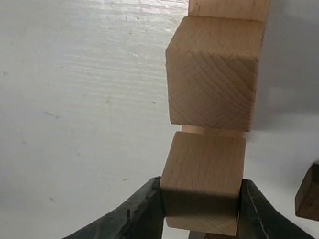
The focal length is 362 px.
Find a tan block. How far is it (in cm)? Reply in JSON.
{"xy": [203, 168], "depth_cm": 13.9}
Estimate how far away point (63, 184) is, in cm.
23.6
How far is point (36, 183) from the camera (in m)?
0.24
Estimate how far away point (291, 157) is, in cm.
19.3
